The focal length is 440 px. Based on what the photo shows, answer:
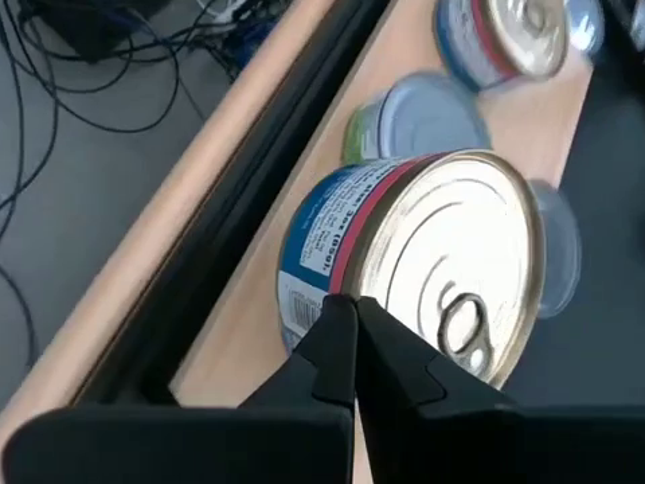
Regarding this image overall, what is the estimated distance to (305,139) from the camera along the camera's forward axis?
0.23m

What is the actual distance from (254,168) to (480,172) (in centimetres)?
12.4

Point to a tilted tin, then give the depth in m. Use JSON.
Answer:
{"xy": [419, 270], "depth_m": 0.124}

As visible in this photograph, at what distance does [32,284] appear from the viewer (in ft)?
2.56

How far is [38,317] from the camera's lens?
2.552 ft

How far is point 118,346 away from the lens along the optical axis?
0.592ft

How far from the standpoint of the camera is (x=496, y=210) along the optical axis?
0.443 feet

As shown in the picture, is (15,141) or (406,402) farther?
(15,141)

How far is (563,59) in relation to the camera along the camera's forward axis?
11.07 inches

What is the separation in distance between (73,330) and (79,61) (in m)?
0.86

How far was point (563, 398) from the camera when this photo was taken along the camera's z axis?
412mm

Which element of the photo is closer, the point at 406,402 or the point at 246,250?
the point at 406,402

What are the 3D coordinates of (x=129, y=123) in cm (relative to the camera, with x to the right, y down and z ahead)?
(-40.1, -24.7, 89.6)

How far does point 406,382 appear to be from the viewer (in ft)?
0.21

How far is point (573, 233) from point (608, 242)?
0.774ft

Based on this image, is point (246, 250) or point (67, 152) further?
point (67, 152)

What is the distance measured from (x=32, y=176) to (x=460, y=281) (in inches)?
35.11

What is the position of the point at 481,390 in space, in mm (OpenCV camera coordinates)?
(23, 21, 63)
